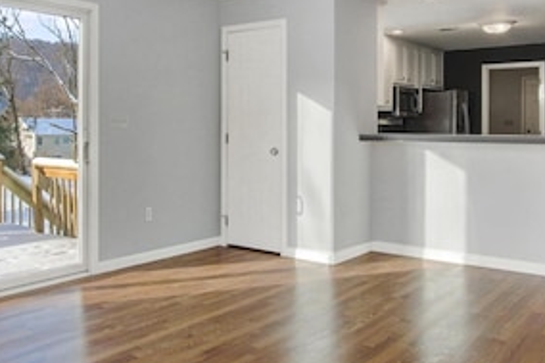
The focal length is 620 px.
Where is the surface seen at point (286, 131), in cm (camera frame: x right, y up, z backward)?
(11, 44, -533)

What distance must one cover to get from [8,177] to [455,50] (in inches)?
294

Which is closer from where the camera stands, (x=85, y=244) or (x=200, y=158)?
(x=85, y=244)

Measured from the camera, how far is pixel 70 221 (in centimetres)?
461

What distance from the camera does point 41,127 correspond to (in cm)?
431

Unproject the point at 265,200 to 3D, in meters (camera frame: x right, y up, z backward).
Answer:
(-0.08, -0.16, -5.54)

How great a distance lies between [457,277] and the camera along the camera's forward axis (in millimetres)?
4861

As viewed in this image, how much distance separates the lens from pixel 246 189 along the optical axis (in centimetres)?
565

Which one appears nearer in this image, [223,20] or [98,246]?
[98,246]

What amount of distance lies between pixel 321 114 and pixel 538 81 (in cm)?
610

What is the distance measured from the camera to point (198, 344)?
10.8 feet

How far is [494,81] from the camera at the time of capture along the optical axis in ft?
32.2

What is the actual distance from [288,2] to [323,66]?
0.66 metres

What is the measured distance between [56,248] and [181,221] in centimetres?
120

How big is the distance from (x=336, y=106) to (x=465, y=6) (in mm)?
2101

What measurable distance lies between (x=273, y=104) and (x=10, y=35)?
90.6 inches

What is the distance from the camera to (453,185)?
17.6 feet

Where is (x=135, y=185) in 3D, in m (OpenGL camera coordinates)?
(-1.13, -0.03, -4.96)

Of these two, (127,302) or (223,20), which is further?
(223,20)

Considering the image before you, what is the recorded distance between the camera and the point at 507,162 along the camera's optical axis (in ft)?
16.8

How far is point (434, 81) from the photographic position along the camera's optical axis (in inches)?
366
